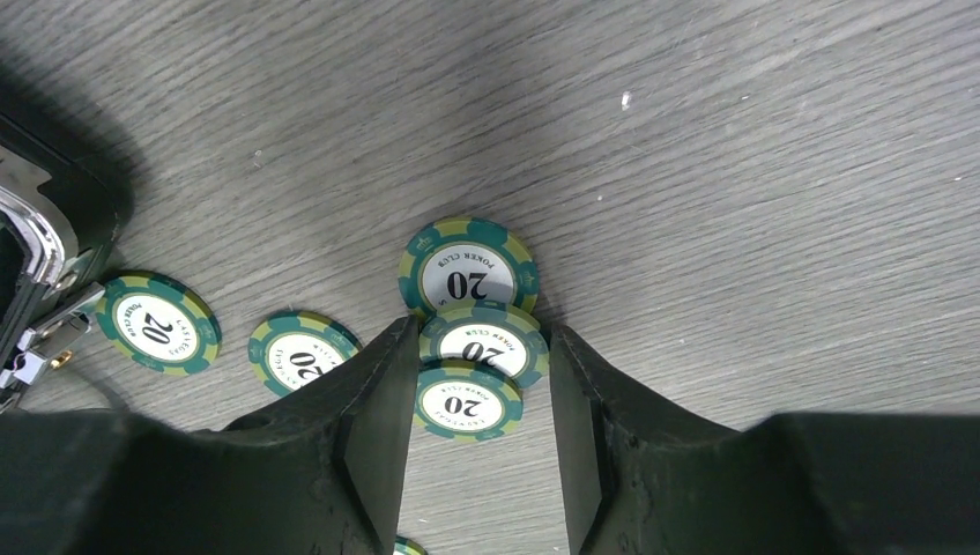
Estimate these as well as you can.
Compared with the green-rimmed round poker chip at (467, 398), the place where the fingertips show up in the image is higher.
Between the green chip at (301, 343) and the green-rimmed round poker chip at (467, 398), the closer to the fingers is the green-rimmed round poker chip.
